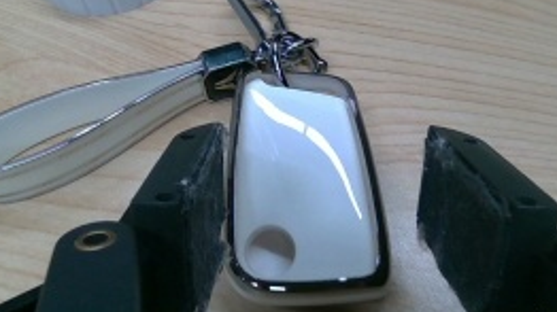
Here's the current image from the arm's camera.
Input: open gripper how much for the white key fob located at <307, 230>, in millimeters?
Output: Around 38 mm across.
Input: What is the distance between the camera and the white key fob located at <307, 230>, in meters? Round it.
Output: That's 0.12 m.
